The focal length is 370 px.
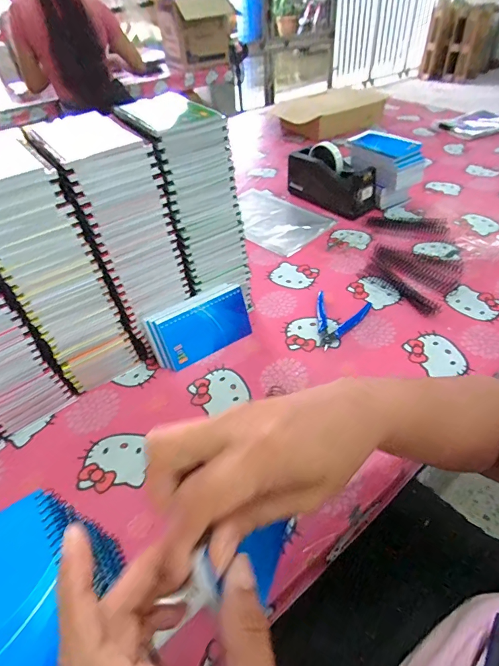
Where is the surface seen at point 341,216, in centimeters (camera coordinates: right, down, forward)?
(19.6, -24.8, 79.2)

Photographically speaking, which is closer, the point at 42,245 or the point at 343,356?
the point at 42,245

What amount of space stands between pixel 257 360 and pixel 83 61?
1.651 meters

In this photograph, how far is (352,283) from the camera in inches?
25.15

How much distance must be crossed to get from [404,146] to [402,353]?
0.485m

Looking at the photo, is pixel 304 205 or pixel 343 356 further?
pixel 304 205

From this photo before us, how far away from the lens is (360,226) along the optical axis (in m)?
0.760

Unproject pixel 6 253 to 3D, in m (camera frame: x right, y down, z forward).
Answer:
(-0.235, -0.077, 0.359)

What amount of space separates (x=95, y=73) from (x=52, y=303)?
62.14 inches

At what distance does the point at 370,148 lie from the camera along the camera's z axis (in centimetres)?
76.0

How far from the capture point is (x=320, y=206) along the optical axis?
0.835 m

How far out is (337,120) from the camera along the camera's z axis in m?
1.126

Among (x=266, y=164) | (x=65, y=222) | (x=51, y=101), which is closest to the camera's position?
(x=65, y=222)

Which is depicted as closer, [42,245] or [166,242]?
[42,245]

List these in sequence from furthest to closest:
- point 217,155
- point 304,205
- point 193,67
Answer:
point 193,67
point 304,205
point 217,155

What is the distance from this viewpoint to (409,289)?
1.957 feet

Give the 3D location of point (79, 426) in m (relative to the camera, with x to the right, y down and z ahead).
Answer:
(-0.218, 0.120, 0.474)

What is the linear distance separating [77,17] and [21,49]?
0.270 meters

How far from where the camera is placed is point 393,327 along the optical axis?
1.846 feet

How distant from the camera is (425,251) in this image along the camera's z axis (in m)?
0.691

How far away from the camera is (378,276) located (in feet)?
2.113

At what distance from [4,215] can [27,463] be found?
0.944ft

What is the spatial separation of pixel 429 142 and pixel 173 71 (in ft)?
5.267
